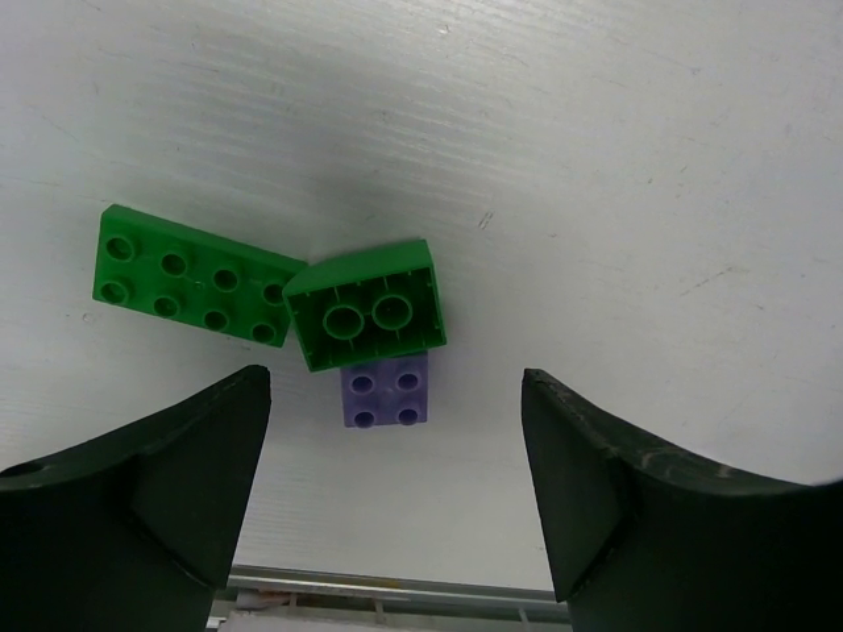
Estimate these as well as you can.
Prompt: To tow the green brick at pixel (171, 270) closer to the centre of the photo, which side of it should the rope be tied to, right or left?
1) left
2) right
Response: 2) right

Prompt: Scanning sideways across the image, starting from which edge, left or right, would the green brick at pixel (171, 270) turn up later?
1) right
2) left
Response: 1) right

